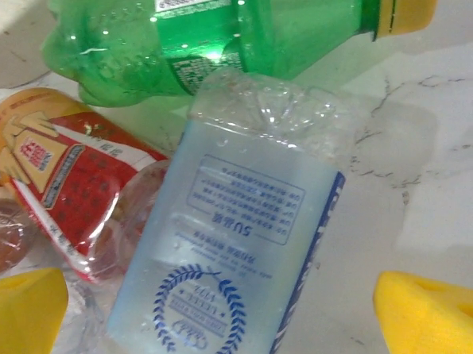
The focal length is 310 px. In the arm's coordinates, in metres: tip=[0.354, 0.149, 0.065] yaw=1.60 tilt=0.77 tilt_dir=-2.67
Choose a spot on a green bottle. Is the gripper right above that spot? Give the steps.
Green bottle: at (136, 36)
Spot straight below the gripper: (220, 286)
Gap right in the image ≈ -0.032 m
Gap up in the image ≈ 0.091 m
Image right, in the arm's axes = (cos(yaw), sin(yaw)) = (cos(1.60), sin(1.60)) = (-0.029, 1.000)
Image up, in the arm's axes = (-sin(yaw), cos(yaw)) = (-1.000, -0.029)
Move = gap right × image right + gap up × image up = -0.032 × (-0.029, 1.000) + 0.091 × (-1.000, -0.029) = (-0.090, -0.035) m
Goal = tip + move = (0.354, 0.149) + (-0.090, -0.035) = (0.264, 0.114) m
Length of the move = √((-0.090)² + (-0.035)²) = 0.097 m
Lined up (within 0.02 m)? 0.097 ≥ 0.02, so no
